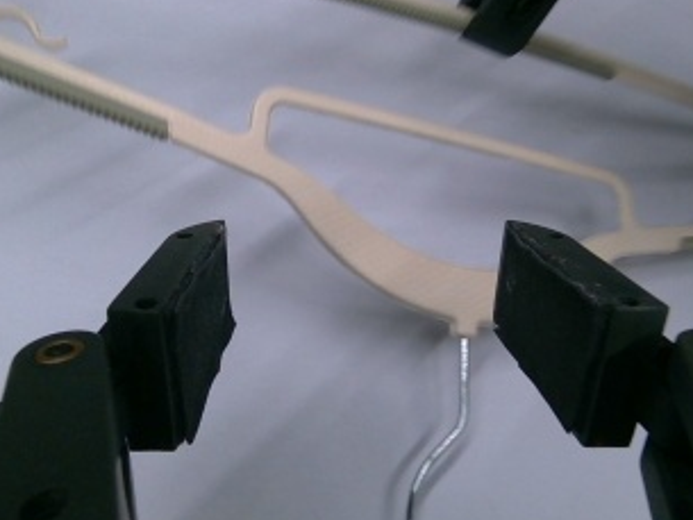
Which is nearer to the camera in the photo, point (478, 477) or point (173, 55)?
point (478, 477)

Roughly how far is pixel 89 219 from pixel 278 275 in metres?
0.078

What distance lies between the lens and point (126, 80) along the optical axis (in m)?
0.232

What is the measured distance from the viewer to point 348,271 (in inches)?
7.86

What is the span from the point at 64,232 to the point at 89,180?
2.6 centimetres

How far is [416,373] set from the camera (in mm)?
183

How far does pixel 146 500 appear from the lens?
0.479 ft

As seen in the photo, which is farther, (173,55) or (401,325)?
(173,55)

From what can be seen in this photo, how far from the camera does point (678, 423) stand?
7.1cm

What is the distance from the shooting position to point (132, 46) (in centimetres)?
24.5

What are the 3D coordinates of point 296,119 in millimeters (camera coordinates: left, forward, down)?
(25, 239, -68)

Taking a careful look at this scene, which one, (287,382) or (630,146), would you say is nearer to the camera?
(287,382)

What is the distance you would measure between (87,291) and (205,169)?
0.234 ft

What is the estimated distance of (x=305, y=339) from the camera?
0.597 feet

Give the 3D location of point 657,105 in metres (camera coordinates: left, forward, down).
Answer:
(-0.186, 0.298, -0.093)

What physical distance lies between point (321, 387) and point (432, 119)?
0.504 feet

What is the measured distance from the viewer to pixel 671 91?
11.98 inches

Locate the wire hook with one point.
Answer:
(446, 441)
